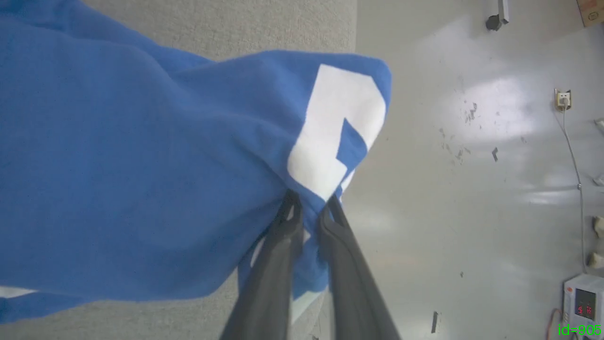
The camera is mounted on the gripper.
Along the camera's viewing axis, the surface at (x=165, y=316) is 15.0 centimeters out.
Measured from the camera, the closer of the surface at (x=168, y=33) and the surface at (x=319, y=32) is the surface at (x=168, y=33).
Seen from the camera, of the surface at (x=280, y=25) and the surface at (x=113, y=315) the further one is the surface at (x=280, y=25).
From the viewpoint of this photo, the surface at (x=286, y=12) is 19.5 centimeters away.
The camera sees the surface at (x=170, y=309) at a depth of 15.1 centimeters.
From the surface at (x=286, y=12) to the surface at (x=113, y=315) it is 25.3 centimeters.
